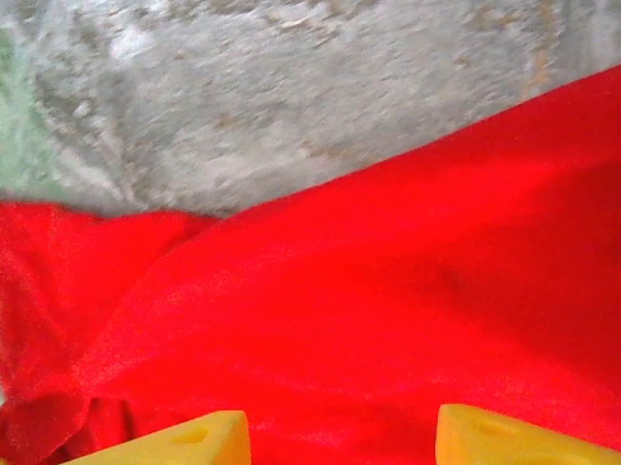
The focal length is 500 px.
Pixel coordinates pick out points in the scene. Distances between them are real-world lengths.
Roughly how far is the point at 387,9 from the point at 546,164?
6.7 cm

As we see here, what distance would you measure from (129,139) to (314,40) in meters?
0.129

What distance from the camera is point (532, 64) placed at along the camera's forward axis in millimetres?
121

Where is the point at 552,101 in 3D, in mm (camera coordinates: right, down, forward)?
(57, -31, 114)

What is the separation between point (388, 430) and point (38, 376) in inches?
11.38

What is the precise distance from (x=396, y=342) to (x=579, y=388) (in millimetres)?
54

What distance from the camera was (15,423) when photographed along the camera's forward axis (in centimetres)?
37.7

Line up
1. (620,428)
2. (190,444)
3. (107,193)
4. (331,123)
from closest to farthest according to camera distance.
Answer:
(190,444), (620,428), (331,123), (107,193)

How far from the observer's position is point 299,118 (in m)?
0.176

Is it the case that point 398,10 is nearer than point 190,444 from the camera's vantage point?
No

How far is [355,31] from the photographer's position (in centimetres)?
15.4

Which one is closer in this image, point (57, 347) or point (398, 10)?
point (398, 10)

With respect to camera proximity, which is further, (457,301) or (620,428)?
(457,301)

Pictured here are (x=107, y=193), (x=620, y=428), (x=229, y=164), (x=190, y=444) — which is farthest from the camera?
(x=107, y=193)

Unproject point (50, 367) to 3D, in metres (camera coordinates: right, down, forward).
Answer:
(-0.176, 0.092, 0.343)

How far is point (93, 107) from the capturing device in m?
0.273

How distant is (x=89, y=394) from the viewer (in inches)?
11.99

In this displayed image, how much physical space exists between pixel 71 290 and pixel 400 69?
25.2cm

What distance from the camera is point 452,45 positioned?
5.29 inches

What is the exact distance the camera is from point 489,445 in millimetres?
71

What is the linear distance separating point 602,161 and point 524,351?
52 millimetres

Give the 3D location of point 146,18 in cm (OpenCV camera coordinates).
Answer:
(-7.3, -9.6, 22.7)

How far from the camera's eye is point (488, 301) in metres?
0.133
